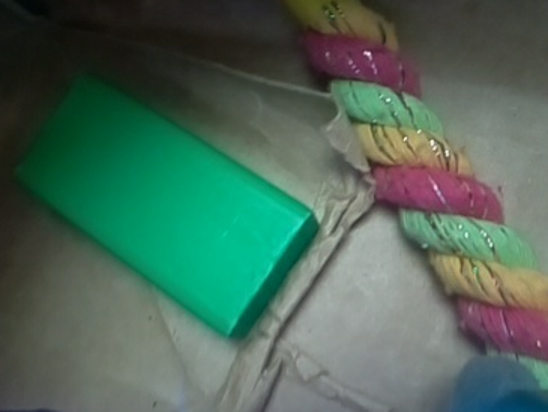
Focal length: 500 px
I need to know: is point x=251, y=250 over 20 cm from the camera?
Nope.
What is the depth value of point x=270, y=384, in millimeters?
99 mm.
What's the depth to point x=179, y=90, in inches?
4.7 in.
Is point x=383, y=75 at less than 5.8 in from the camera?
Yep.
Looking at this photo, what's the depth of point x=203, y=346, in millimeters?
105 mm.
